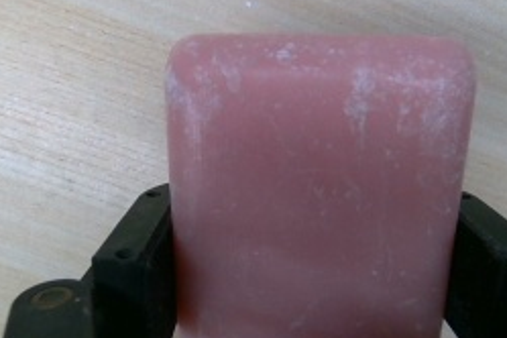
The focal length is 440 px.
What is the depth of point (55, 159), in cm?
12.8
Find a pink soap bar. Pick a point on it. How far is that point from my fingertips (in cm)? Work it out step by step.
Where the fingertips would meet: at (301, 212), depth ≈ 11.2 cm
Pink soap bar: at (318, 121), depth ≈ 6.9 cm
Forward = object depth − fingertip depth = 6.9 − 11.2 = -4.3 cm
Right of the fingertips ≈ -0.1 cm
Down from the fingertips ≈ -1.7 cm
Straight-line distance = √(forward² + right² + down²) = √((-4.3)² + (-0.1)² + (-1.7)²) = 4.6 cm
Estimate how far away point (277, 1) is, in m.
0.111
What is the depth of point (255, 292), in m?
0.077
